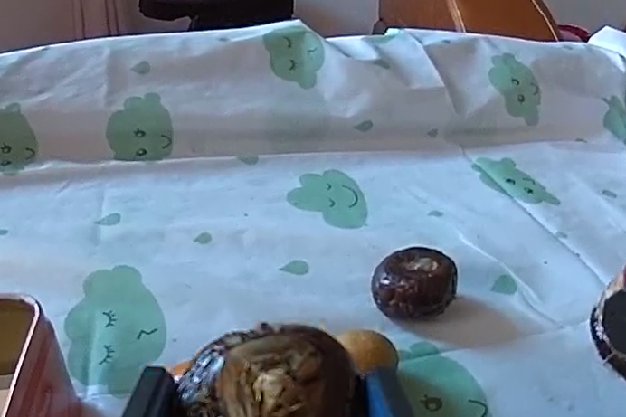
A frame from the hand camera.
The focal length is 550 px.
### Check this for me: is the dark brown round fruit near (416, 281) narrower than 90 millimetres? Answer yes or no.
yes

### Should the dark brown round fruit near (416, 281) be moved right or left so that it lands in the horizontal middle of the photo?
left

